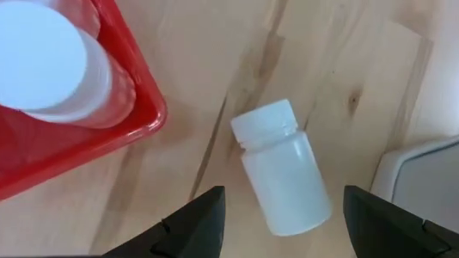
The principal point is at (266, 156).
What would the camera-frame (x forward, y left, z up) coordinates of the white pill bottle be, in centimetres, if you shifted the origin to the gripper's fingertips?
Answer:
(3.8, 0.1, 0.4)
